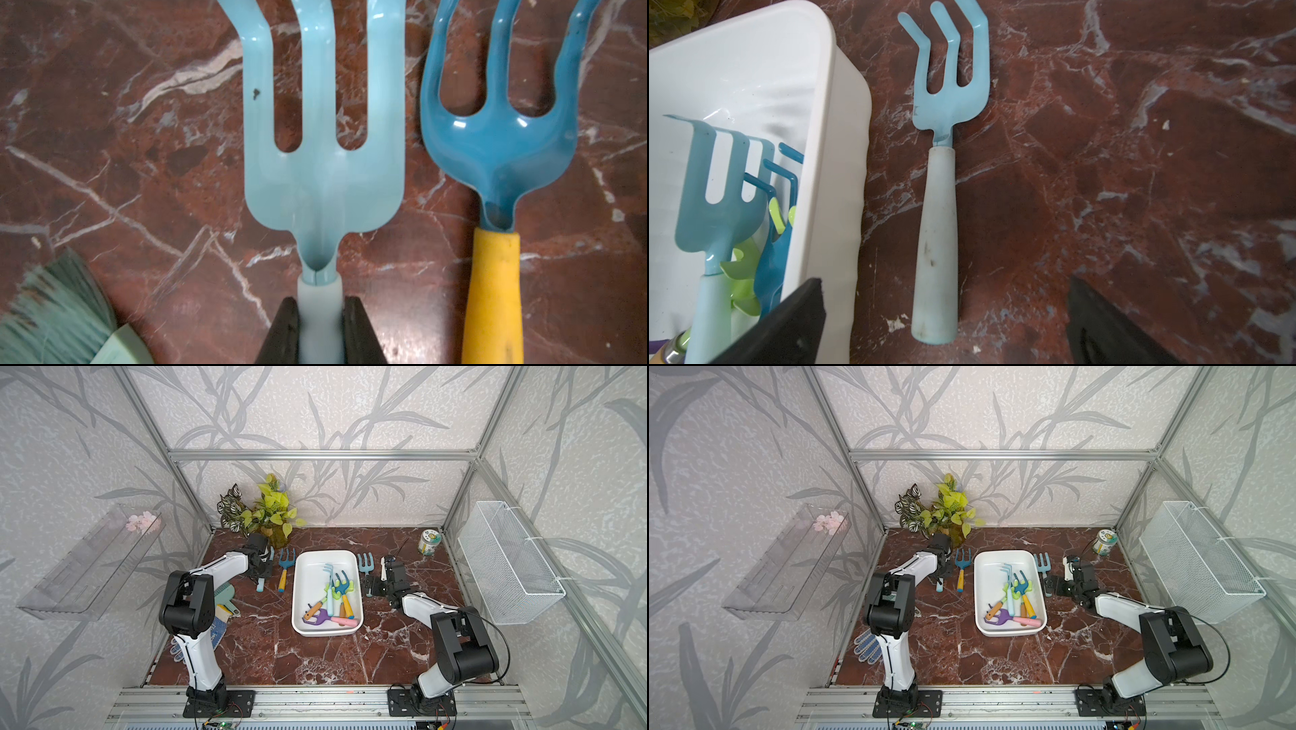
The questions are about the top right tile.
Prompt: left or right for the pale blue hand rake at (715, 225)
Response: left

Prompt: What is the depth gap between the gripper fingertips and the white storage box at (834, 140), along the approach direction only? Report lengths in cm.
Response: 6.5cm

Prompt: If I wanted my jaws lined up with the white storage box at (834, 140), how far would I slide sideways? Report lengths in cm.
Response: 6.3cm to the left

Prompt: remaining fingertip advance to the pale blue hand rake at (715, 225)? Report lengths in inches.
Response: 2.7in

